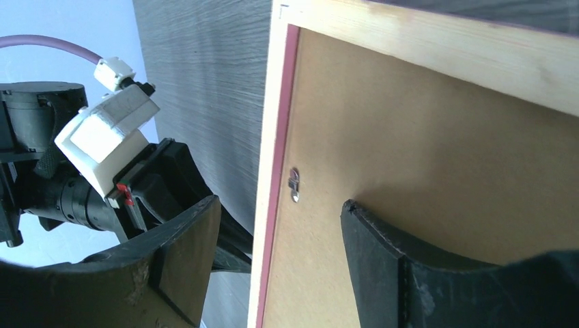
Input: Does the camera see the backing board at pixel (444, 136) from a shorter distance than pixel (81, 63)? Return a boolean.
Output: true
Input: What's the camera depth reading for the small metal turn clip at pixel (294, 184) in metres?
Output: roughly 0.185 m
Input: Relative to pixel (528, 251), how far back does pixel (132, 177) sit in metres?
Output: roughly 0.115 m
